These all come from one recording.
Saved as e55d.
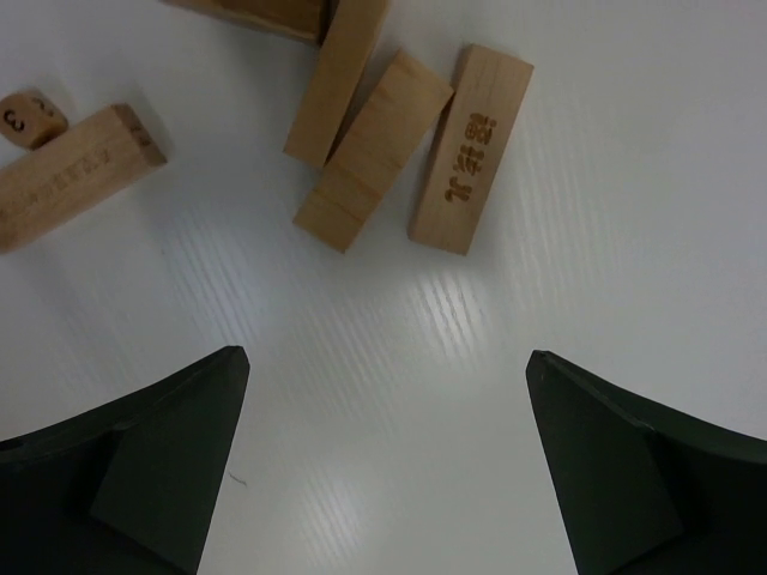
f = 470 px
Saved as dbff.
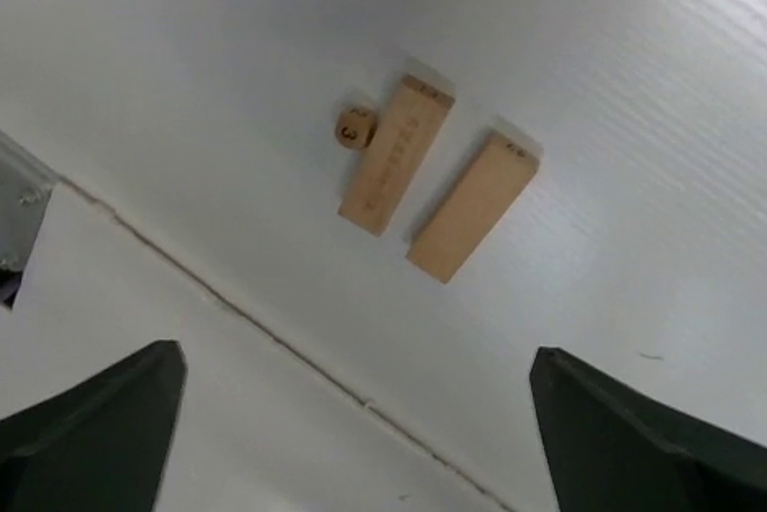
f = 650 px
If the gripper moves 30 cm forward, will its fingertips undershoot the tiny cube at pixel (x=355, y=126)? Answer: no
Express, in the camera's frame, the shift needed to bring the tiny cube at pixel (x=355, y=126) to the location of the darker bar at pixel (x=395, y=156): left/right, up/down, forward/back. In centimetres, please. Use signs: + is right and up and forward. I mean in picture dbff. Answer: 2, -1, 0
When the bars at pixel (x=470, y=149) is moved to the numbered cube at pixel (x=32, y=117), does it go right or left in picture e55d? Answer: left
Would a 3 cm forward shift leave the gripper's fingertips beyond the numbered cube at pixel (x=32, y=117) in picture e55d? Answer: no
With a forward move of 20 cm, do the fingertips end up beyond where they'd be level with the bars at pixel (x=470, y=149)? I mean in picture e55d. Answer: yes
